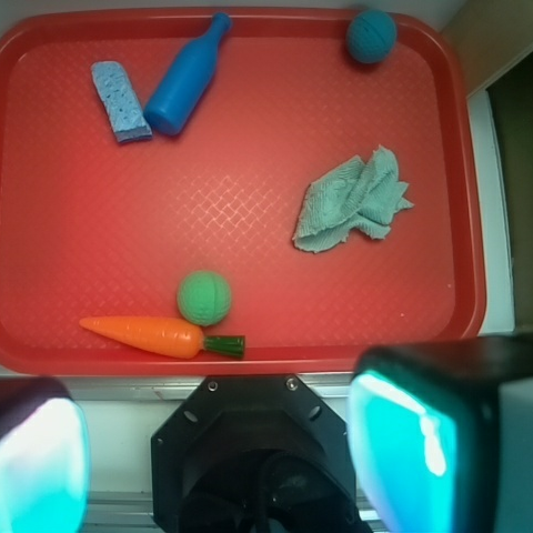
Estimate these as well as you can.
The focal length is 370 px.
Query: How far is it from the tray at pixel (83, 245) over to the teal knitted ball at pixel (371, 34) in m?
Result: I get 0.290 m.
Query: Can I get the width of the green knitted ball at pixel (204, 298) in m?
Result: Just about 0.040 m.
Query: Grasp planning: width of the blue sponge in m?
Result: Somewhere near 0.027 m.
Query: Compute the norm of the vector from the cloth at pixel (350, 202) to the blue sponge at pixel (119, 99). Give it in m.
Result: They're about 0.201 m apart.
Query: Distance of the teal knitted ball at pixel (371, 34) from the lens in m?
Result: 0.285 m or so.
